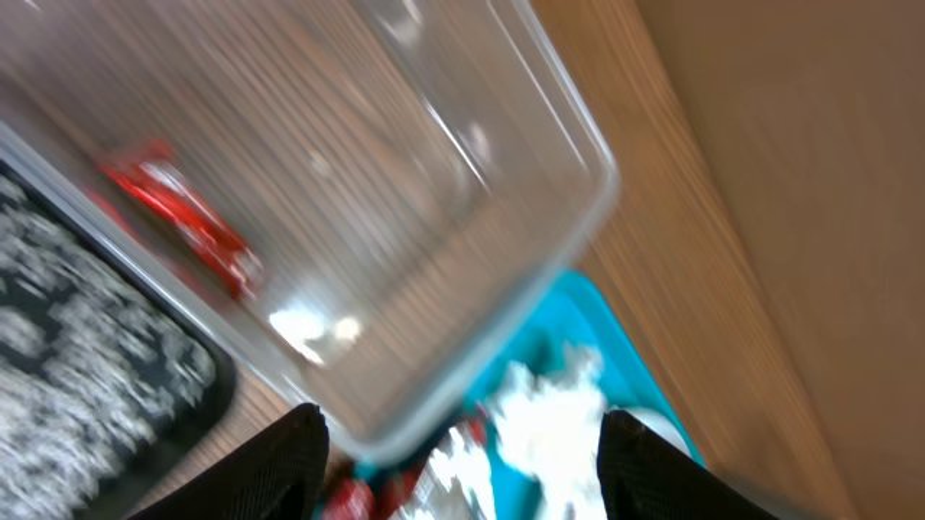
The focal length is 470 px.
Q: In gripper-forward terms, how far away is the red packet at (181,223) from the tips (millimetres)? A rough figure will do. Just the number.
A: 130
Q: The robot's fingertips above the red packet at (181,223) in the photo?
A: no
